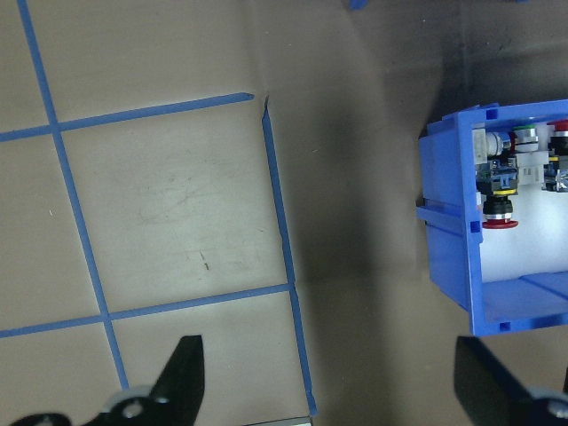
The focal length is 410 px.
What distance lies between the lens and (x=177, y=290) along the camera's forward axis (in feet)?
1.691

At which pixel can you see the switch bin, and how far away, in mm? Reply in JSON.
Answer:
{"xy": [453, 266], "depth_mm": 427}

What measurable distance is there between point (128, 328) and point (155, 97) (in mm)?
290

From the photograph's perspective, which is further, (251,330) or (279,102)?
(251,330)

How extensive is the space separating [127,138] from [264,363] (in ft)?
1.085

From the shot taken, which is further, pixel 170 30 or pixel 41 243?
pixel 41 243

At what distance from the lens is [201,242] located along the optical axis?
503 millimetres

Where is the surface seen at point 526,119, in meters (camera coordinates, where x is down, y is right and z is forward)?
(-0.087, 0.220, 0.378)

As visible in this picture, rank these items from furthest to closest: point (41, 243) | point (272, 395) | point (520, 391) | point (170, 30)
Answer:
point (272, 395) > point (41, 243) > point (170, 30) > point (520, 391)

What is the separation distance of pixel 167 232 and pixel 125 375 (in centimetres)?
20.3

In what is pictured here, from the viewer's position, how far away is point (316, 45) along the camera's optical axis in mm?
461

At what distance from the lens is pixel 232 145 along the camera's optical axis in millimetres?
481

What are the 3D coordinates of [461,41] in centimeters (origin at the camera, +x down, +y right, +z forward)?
(-19.6, 19.8, 46.6)

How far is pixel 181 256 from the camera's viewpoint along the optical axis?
19.93 inches

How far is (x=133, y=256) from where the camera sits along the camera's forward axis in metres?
0.504

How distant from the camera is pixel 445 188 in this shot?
41.7 centimetres

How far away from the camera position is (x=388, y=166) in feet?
1.616

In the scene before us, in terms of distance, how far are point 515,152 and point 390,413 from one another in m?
0.376
